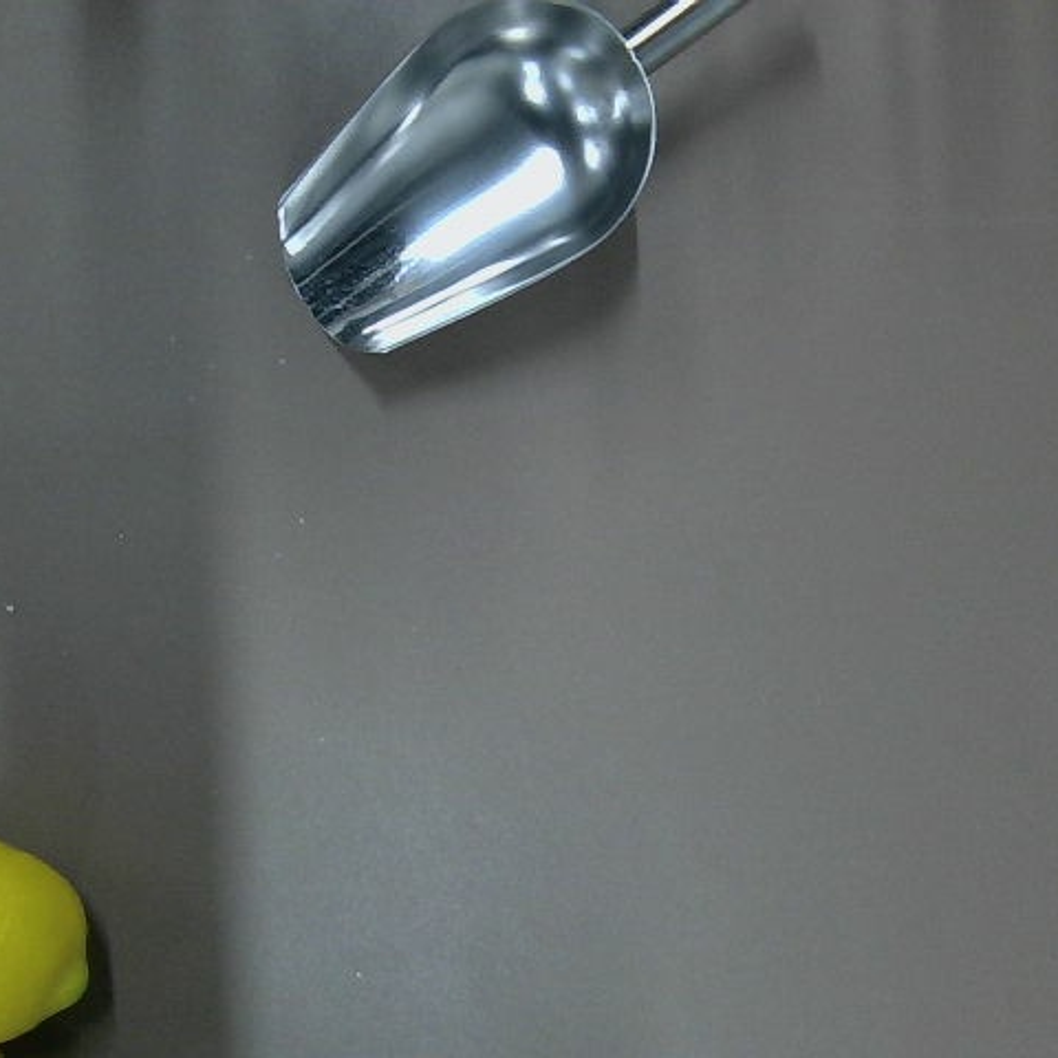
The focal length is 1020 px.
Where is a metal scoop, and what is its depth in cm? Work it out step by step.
Location: (470, 186)
Edge pixels: (422, 42), (602, 241)
Apparent span = sqrt((602 - 422)^2 + (241 - 42)^2) = 268 px
Actual span: about 9.7 cm
Depth = focal length * actual span / apparent span = 1020 * 9.7 / 268 = 36.9 cm
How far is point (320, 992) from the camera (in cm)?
40.3
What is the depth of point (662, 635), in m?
0.41
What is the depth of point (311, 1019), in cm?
40.3
